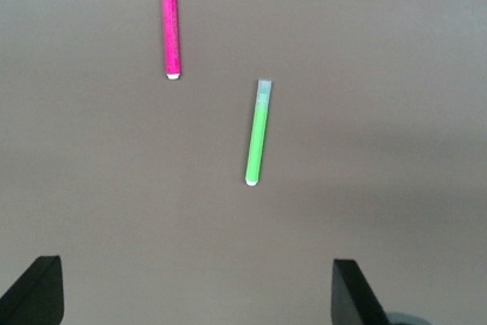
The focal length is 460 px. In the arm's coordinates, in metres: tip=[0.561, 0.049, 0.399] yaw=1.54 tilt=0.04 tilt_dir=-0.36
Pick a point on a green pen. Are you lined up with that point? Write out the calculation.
Green pen: pixel (257, 132)
Where the gripper would land: (225, 101)
Offset right in the image ≈ 0.039 m
Offset up in the image ≈ -0.038 m
Image right, in the arm's axes = (cos(yaw), sin(yaw)) = (cos(1.54), sin(1.54)) = (0.031, 1.000)
Image up, in the arm's axes = (-sin(yaw), cos(yaw)) = (-1.000, 0.031)
Move = offset right × image right + offset up × image up = 0.039 × (0.031, 1.000) + (-0.038) × (-1.000, 0.031) = (0.039, 0.038) m
Goal = tip + move = (0.561, 0.049) + (0.039, 0.038) = (0.600, 0.087) m
Length of the move = √(0.039² + 0.038²) = 0.054 m
Lined up (within 0.02 m)? 0.054 ≥ 0.02, so no
